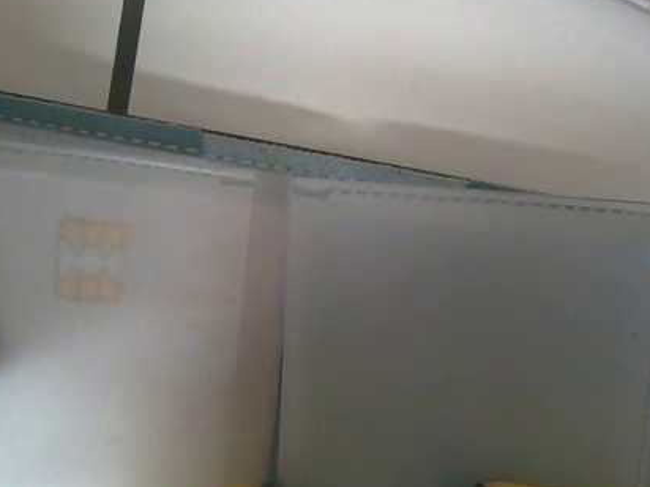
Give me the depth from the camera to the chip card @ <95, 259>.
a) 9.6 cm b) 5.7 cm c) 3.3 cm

a

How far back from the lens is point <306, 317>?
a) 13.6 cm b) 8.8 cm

b

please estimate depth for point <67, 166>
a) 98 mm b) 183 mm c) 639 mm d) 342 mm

a

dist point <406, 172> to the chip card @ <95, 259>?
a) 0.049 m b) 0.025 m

a

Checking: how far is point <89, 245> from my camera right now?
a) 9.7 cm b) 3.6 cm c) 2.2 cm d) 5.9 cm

a

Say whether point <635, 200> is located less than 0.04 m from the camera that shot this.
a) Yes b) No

b

